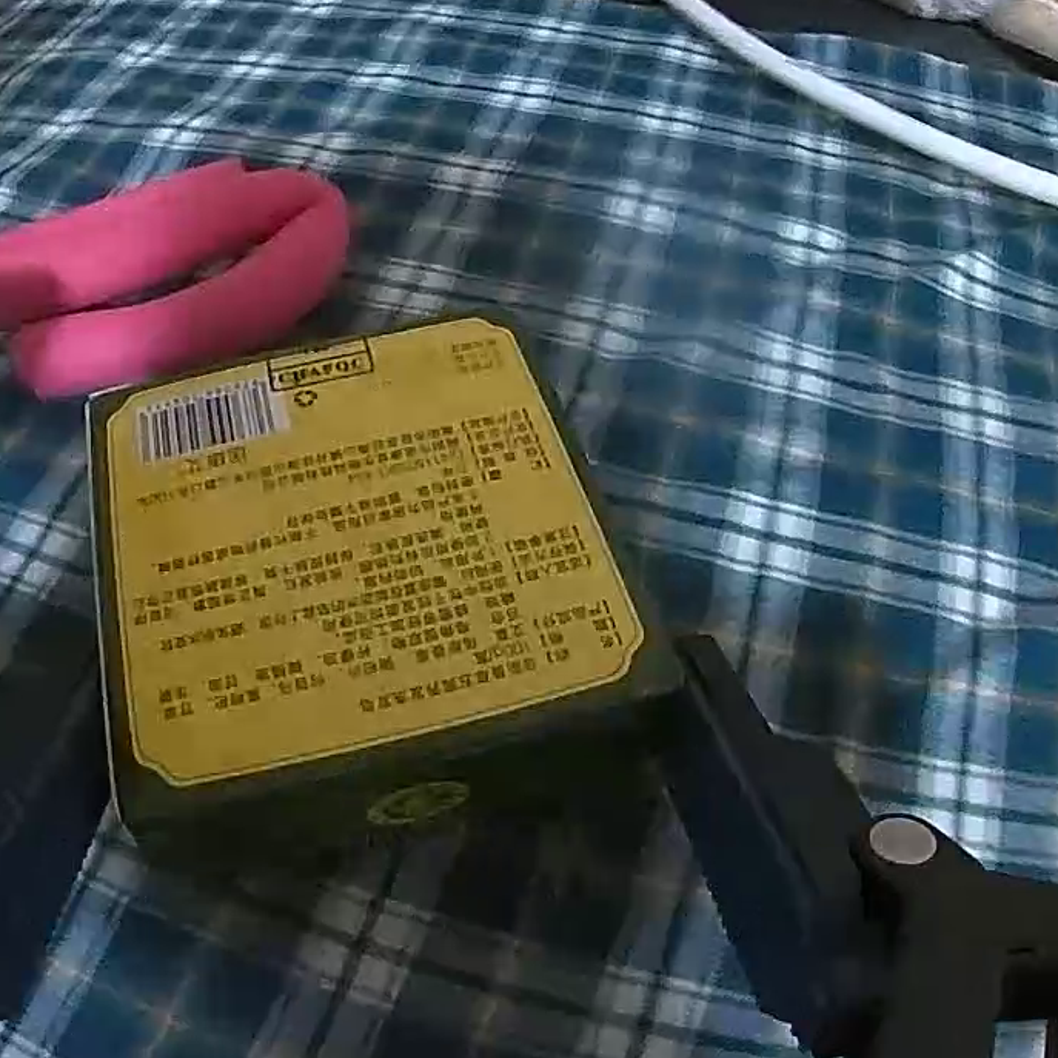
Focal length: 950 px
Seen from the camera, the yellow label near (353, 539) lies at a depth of 11.2 centimetres.
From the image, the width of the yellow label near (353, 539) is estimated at 5.8 centimetres.
